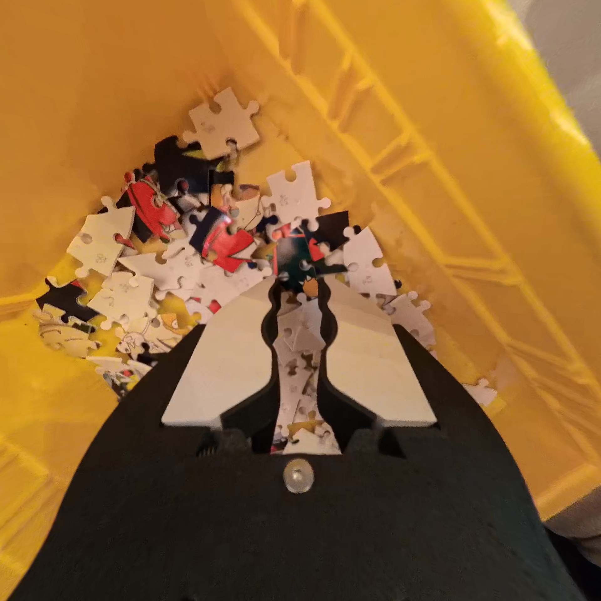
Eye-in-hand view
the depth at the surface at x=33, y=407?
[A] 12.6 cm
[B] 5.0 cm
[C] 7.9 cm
[A]
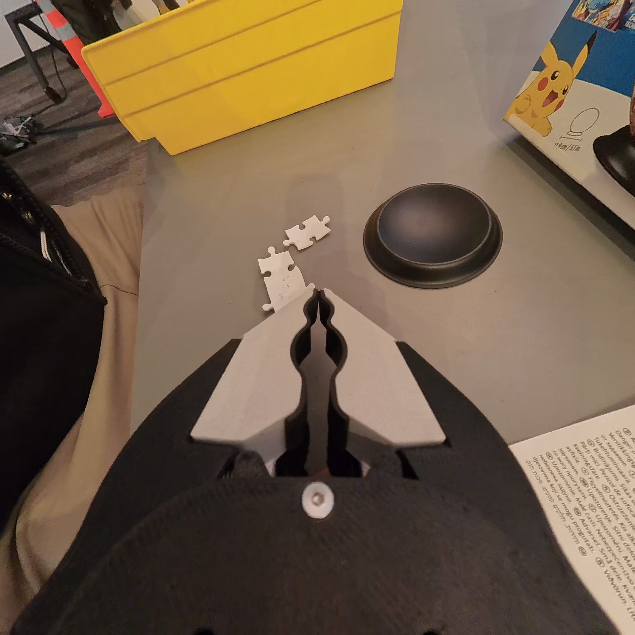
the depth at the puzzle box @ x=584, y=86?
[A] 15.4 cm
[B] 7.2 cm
[A]
